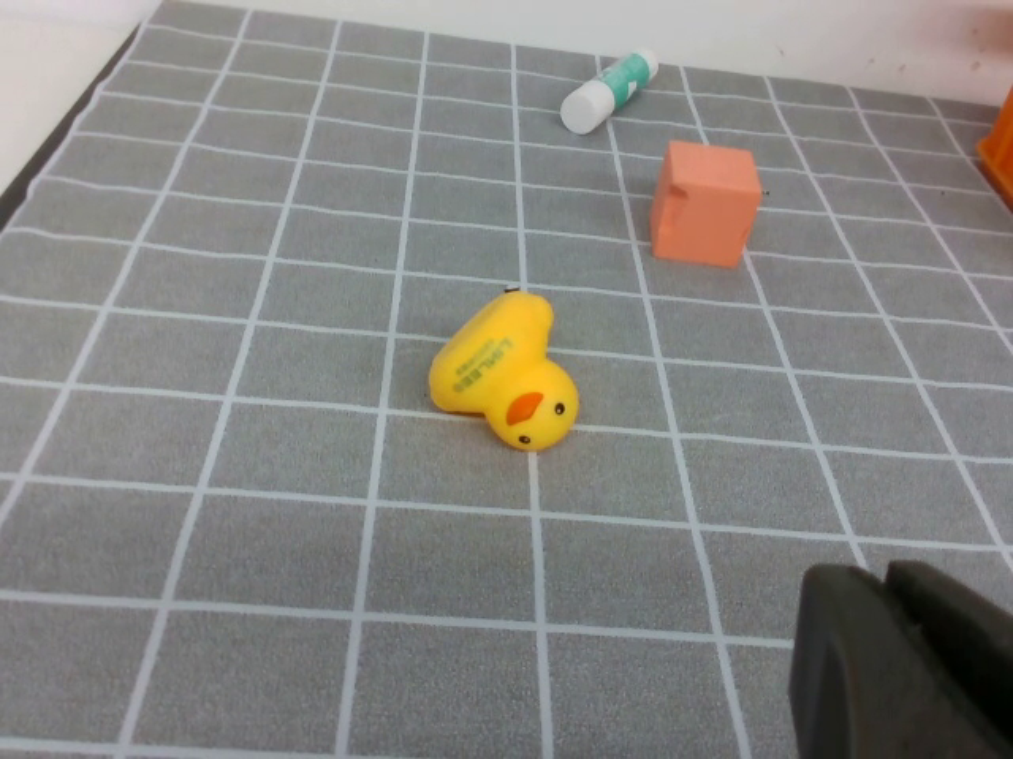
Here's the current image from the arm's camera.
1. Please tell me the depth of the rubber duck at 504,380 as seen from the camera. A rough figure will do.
0.30 m
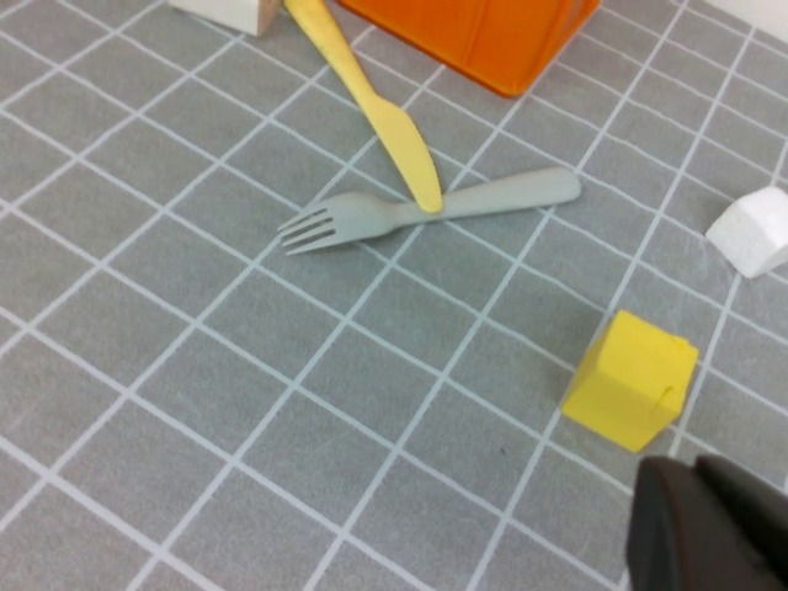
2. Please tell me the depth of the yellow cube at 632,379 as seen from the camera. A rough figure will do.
0.28 m
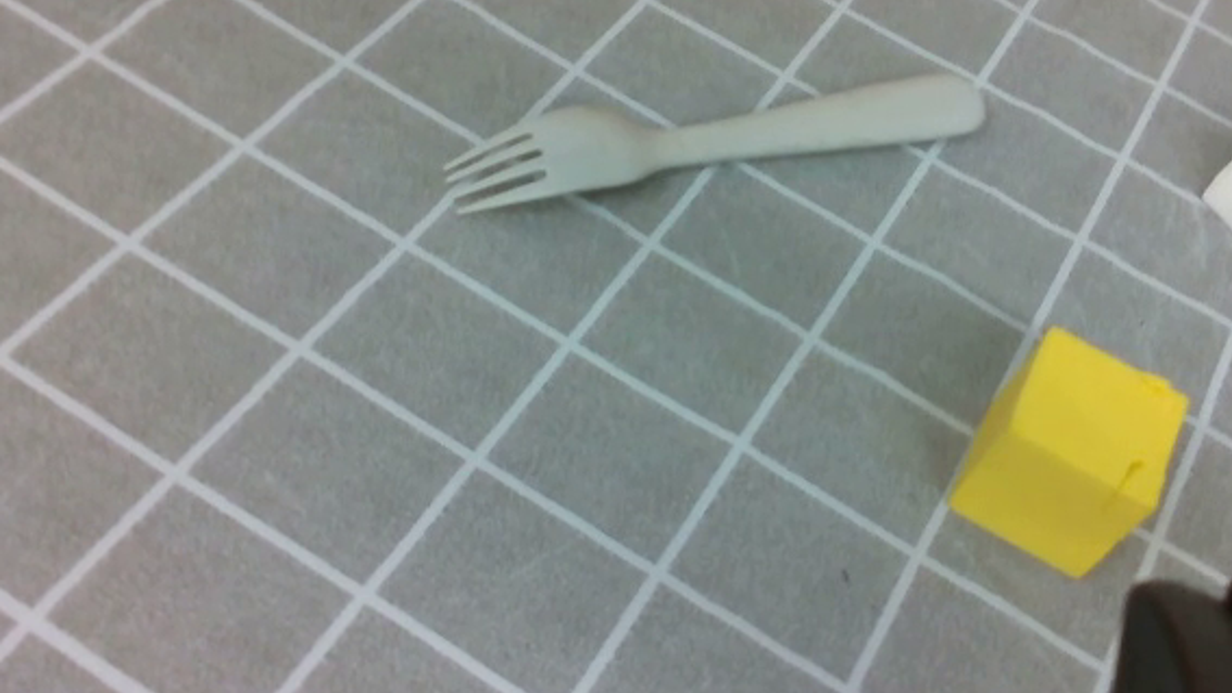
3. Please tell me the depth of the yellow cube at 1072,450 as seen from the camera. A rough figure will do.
0.28 m
